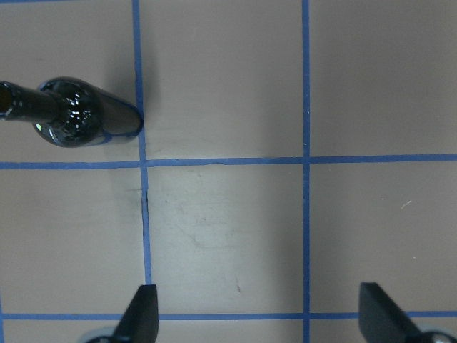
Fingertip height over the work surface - 0.33 m
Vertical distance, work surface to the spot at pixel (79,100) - 0.16 m
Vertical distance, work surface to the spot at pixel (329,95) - 0.00 m
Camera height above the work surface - 0.49 m
